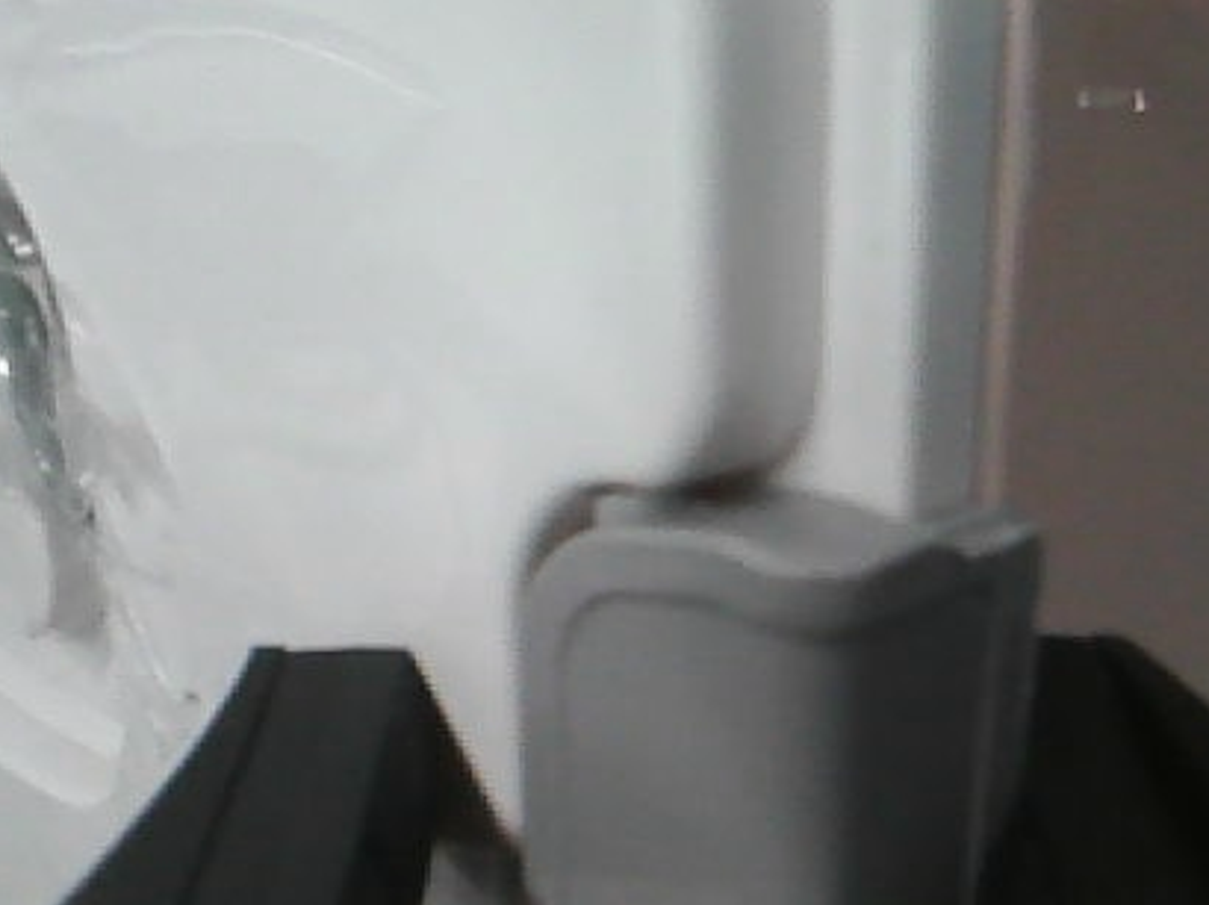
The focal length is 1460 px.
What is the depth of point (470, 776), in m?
0.109
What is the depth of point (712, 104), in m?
0.083
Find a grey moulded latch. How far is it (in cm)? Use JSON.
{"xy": [779, 685], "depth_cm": 8.3}
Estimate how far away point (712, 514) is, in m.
0.090
